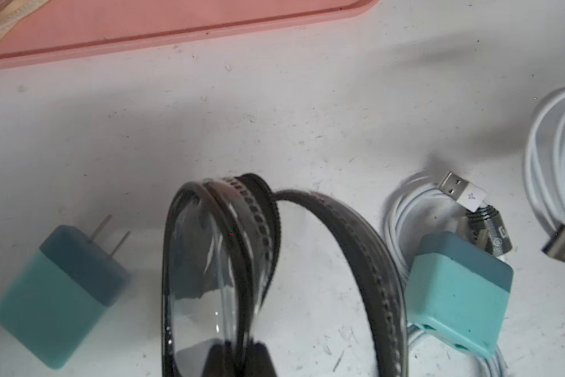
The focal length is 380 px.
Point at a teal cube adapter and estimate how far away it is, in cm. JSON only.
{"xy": [458, 281], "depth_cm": 19.0}
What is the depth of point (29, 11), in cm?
21.9
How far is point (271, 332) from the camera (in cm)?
20.5
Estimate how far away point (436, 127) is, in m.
0.249
